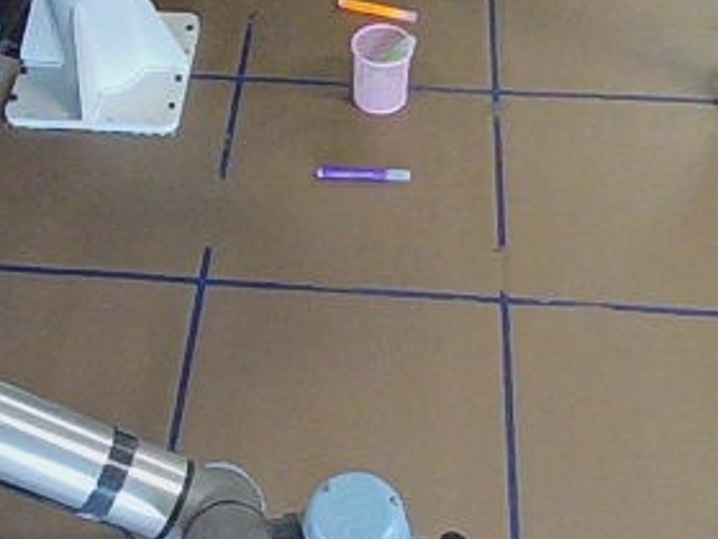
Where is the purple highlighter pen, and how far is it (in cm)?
(326, 170), 136.6 cm
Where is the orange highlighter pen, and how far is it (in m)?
(398, 14), 1.569 m
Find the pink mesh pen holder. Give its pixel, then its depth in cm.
(380, 68), 138.9 cm
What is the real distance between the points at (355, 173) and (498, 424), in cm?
43.5
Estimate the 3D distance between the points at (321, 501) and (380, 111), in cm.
86.3
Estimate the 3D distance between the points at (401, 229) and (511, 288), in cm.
17.3
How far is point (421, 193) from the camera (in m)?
1.347
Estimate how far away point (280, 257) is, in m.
1.272
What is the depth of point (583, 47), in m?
1.526
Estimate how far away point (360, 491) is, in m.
0.705
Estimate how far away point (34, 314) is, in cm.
122.4
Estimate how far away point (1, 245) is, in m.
1.291
